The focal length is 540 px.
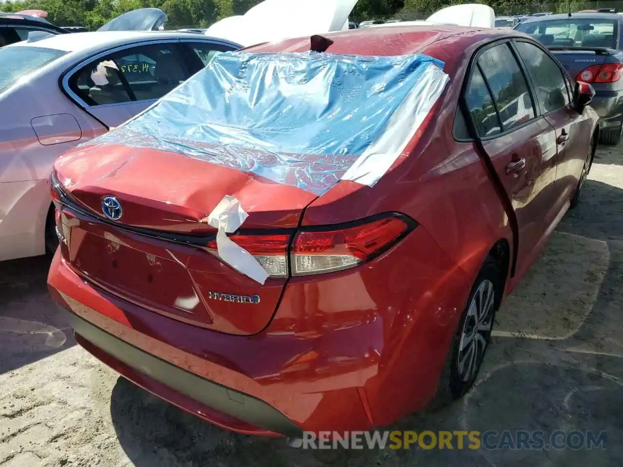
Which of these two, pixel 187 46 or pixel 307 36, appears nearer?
pixel 307 36

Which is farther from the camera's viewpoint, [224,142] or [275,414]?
[224,142]

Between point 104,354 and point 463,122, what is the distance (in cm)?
174

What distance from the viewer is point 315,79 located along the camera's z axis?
2.44 metres

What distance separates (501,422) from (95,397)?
189 cm

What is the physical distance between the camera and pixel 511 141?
2516 mm

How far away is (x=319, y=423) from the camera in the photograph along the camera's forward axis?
1.75m

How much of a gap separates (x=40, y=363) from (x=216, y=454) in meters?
1.23

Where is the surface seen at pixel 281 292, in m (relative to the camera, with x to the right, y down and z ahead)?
(-0.09, 0.18, 1.68)

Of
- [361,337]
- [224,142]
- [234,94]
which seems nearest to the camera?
[361,337]

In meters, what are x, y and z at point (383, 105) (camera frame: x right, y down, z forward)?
(0.29, -0.52, 2.17)

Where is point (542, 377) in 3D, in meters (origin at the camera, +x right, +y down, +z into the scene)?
(1.13, 0.71, 2.65)

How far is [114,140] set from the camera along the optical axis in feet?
7.65

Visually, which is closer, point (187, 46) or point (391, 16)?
point (187, 46)

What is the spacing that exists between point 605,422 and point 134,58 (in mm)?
3757

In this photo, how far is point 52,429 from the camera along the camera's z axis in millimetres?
2396

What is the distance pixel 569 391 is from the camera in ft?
8.35

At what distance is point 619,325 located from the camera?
3068mm

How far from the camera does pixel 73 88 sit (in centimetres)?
356

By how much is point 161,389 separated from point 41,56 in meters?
2.89

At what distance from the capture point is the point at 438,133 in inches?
80.3

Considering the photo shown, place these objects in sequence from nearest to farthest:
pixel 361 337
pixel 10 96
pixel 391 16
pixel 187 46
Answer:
pixel 361 337, pixel 10 96, pixel 187 46, pixel 391 16

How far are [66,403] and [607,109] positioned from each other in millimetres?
6242
